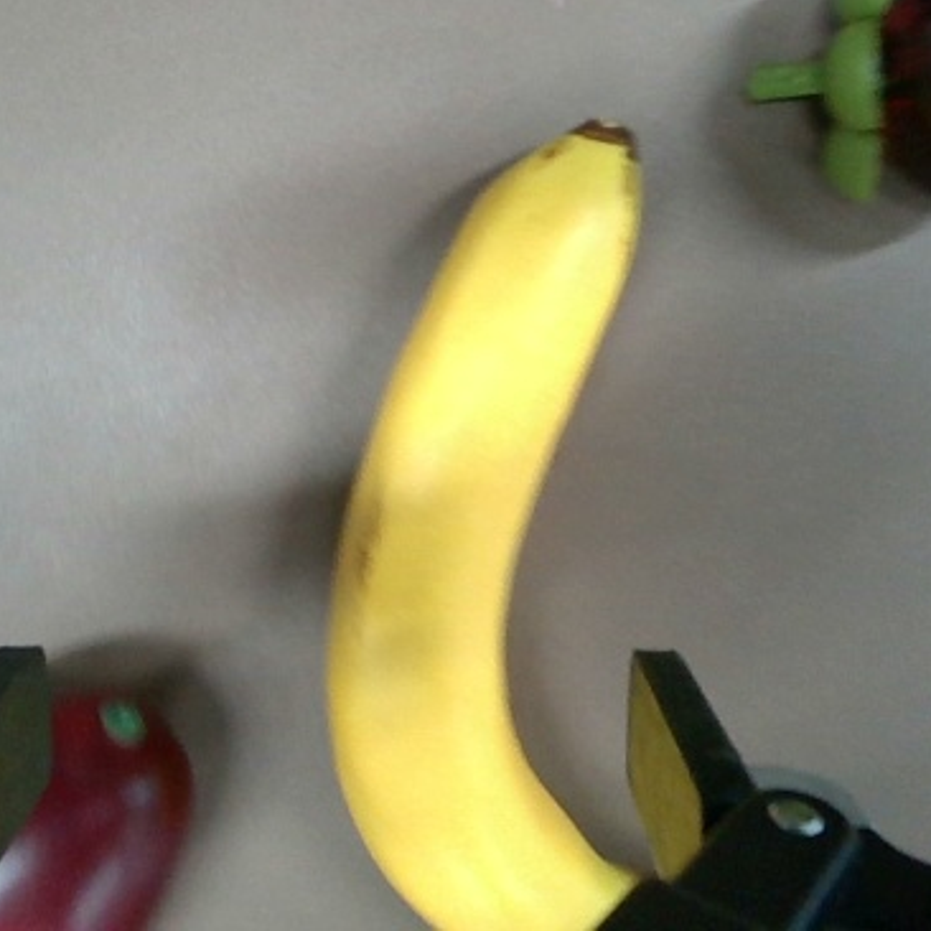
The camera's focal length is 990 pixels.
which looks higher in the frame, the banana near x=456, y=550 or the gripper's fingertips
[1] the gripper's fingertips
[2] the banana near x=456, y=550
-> 2
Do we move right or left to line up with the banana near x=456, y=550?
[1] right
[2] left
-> 1
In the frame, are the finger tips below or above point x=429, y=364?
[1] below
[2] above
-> 1
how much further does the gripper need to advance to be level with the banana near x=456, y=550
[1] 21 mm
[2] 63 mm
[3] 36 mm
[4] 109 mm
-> 3
